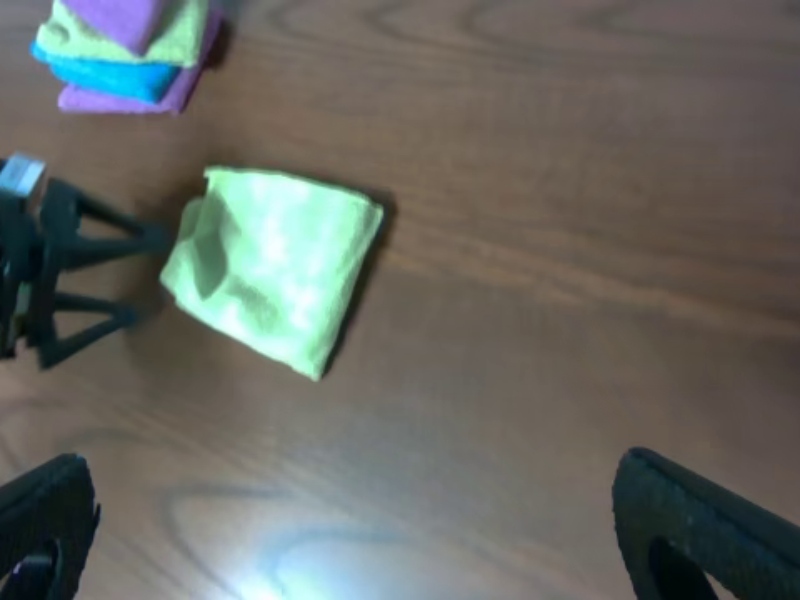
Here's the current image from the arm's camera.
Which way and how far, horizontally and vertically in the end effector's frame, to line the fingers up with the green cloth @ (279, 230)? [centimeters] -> Left: 5.1 cm, then down: 5.3 cm.
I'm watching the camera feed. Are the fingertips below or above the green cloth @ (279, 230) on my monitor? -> Below.
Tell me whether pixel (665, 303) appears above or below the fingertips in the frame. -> Above.
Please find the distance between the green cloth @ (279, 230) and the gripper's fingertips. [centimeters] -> 33.0 cm.
